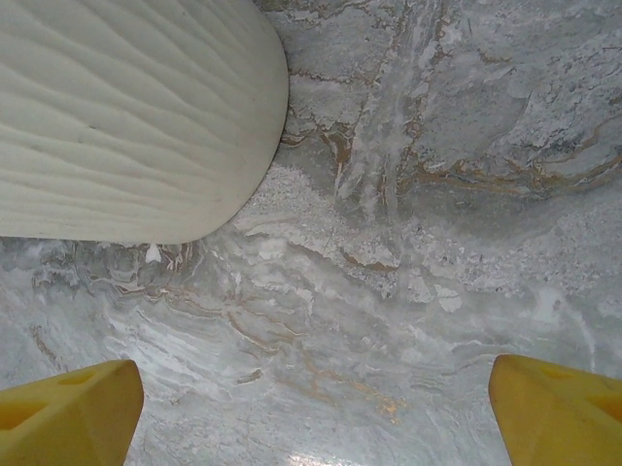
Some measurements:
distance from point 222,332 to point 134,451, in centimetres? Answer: 14.1 cm
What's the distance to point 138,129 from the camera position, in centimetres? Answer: 18.7 cm
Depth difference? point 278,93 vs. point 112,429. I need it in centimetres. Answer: 18.5 cm
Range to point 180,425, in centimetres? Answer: 29.5 cm
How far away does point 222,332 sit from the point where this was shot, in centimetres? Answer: 28.6 cm
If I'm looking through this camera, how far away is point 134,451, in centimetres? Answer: 31.7 cm
